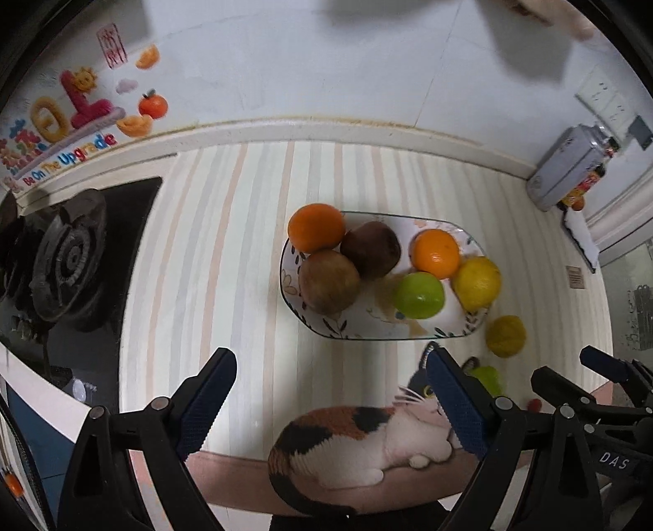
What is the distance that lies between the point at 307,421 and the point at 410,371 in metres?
0.14

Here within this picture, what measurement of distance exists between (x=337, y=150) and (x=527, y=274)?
38.4cm

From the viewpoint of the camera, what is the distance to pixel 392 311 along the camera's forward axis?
293 mm

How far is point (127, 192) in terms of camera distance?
35.3cm

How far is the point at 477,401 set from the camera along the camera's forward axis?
67mm

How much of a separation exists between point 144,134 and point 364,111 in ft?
1.32

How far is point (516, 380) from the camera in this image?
26.8 centimetres

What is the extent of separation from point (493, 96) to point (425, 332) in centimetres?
38.2

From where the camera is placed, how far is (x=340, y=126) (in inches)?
14.57

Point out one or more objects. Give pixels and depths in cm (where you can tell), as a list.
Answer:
- yellow citrus (505, 334): 24.9 cm
- gas stove (66, 253)
- oval patterned plate (360, 334): 26.5 cm
- striped mat (228, 245): 32.3 cm

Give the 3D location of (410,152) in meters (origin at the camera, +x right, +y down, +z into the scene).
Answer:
(0.148, -0.202, 0.405)

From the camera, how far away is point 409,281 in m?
0.26

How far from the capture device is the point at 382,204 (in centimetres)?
35.8

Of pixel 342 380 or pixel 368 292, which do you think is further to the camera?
pixel 368 292

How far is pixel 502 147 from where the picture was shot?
37.0cm

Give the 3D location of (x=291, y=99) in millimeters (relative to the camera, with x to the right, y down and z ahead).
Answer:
(-54, -255, 329)

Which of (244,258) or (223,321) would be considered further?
(244,258)

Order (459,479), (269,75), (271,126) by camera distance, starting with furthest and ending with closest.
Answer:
(271,126)
(269,75)
(459,479)
